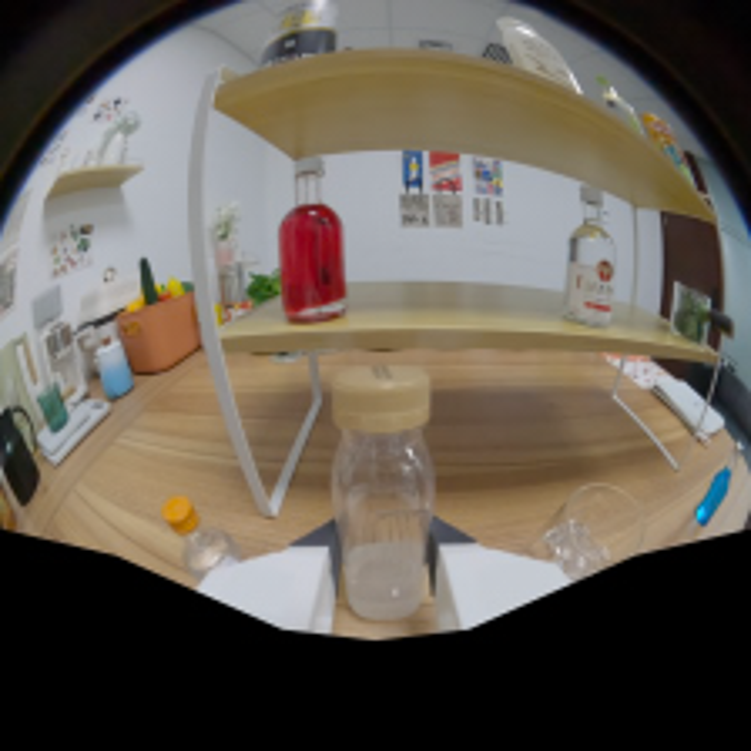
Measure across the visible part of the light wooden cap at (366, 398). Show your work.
Actual span ≈ 2.9 cm
Endpoints: (333, 398), (427, 398)
Span in pixels = 427 − 333 = 94 px
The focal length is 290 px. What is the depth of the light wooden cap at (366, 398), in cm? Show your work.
Distance from the camera = focal length × actual span ÷ span in pixels = 290 × 2.9 ÷ 94 = 8.9 cm
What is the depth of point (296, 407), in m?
0.388
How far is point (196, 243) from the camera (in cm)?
12.3
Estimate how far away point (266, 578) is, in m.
0.067
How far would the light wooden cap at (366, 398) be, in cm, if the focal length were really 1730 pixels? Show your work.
Distance from the camera = focal length × actual span ÷ span in pixels = 1730 × 2.9 ÷ 94 = 53.4 cm
